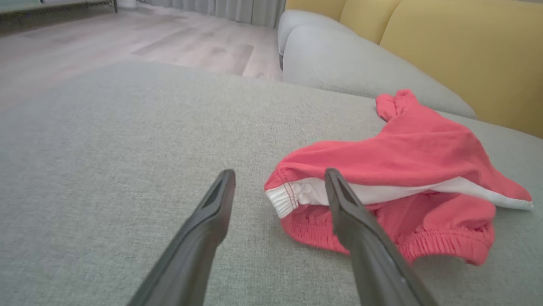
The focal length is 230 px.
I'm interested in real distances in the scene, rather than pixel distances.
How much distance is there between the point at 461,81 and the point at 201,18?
9.881 feet

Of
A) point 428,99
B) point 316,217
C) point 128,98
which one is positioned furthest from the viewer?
point 428,99

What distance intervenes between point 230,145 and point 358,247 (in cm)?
18.2

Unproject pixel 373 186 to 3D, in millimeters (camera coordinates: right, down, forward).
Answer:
(74, 25, 165)

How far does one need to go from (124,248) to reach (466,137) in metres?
0.31

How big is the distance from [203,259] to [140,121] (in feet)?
0.74

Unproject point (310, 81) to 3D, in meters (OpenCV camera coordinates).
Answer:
(0.116, -0.213, 0.684)

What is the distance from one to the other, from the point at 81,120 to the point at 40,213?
4.80 inches

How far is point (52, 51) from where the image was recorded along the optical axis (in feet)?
4.29

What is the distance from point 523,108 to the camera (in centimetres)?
61.5

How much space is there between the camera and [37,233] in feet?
0.47

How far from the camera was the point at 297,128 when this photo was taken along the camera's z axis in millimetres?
284

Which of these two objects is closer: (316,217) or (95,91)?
(316,217)

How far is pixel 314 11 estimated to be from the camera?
251.0cm

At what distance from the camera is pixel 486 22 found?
756 millimetres

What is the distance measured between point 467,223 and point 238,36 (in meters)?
2.72

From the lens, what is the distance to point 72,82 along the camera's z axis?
0.32 metres

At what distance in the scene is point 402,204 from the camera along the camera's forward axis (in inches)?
7.07

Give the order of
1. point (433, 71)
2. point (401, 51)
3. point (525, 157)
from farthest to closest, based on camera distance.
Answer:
1. point (401, 51)
2. point (433, 71)
3. point (525, 157)

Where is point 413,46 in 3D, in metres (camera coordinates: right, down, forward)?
(0.732, -0.549, 1.156)

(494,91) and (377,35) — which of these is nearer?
(494,91)

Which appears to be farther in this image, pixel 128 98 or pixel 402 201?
pixel 128 98

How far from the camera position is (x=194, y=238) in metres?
0.07
